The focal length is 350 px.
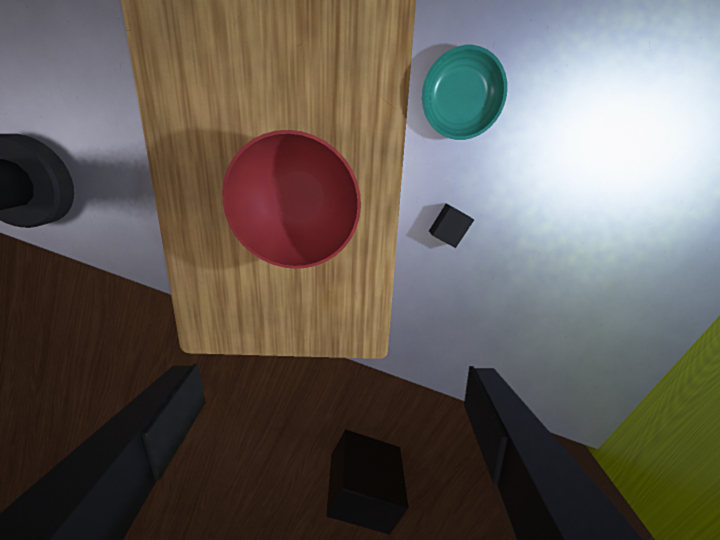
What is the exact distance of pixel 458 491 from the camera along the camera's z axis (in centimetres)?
175.0

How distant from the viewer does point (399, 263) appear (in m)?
0.390

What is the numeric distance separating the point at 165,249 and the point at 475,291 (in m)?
0.352

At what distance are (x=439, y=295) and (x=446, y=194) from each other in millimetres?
117

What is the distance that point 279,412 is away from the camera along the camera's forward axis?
1559mm

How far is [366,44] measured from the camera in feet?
1.026

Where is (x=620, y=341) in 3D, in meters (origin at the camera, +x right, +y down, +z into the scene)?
(0.323, 0.089, 0.429)

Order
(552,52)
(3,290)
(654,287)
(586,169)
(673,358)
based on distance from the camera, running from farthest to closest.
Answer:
1. (3,290)
2. (673,358)
3. (654,287)
4. (586,169)
5. (552,52)

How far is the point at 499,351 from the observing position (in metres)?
0.433

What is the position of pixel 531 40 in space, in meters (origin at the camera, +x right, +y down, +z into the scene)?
(0.155, -0.208, 0.314)

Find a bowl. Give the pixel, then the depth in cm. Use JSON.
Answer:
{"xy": [464, 92], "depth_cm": 32.5}

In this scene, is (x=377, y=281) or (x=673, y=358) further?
(x=673, y=358)

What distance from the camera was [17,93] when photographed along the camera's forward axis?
326 mm

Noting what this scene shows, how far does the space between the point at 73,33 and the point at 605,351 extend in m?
0.657

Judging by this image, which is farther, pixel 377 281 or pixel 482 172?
pixel 377 281

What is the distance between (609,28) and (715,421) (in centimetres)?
42.6

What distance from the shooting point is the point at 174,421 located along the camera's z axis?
0.340 feet

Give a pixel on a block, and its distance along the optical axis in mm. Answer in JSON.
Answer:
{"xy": [451, 225], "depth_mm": 355}

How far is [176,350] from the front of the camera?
1438mm
